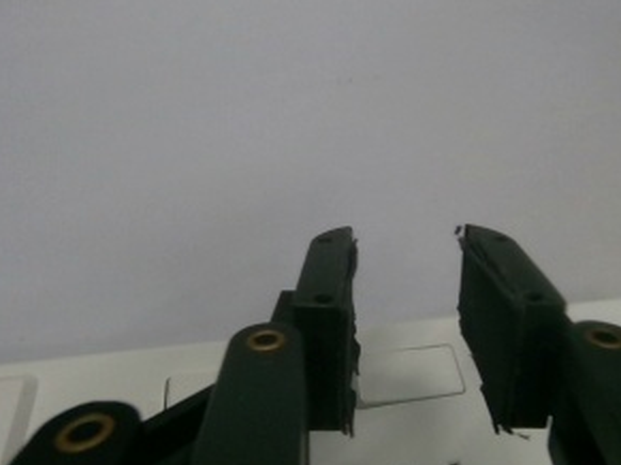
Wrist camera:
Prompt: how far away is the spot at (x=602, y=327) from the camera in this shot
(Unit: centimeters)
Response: Roughly 6.6 centimetres.

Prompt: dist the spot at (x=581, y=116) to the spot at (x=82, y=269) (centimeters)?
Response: Roughly 24.8 centimetres.

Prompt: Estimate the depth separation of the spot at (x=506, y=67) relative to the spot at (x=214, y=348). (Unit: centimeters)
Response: Roughly 14.5 centimetres.

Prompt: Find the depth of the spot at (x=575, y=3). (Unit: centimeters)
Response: Roughly 33.2 centimetres.

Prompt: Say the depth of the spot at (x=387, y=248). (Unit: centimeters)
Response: Roughly 17.5 centimetres.

